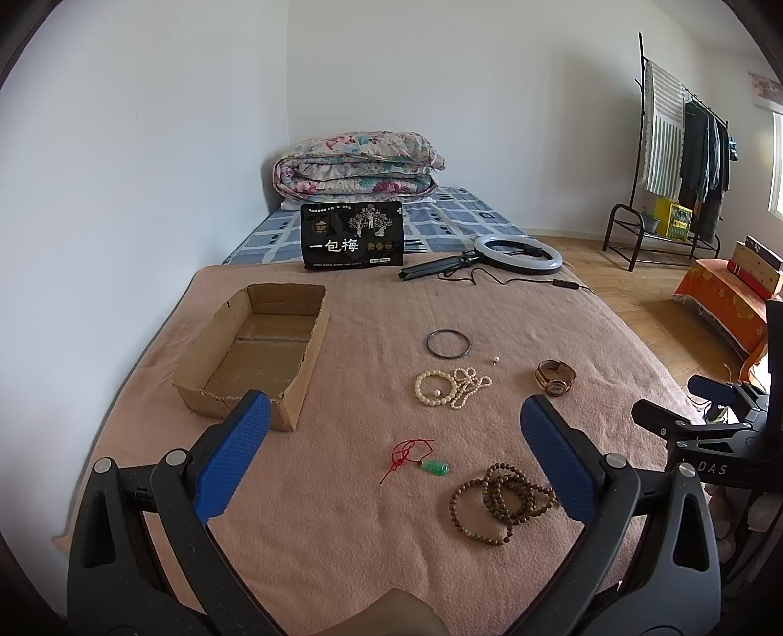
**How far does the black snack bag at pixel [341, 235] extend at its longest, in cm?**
23.4 cm

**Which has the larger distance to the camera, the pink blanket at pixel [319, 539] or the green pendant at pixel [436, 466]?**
the green pendant

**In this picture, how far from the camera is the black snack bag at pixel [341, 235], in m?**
0.666 m

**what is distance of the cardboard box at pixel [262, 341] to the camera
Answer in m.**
0.466 m

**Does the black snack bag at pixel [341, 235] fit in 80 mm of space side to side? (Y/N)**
N

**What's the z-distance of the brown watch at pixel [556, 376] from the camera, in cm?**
40.0 cm

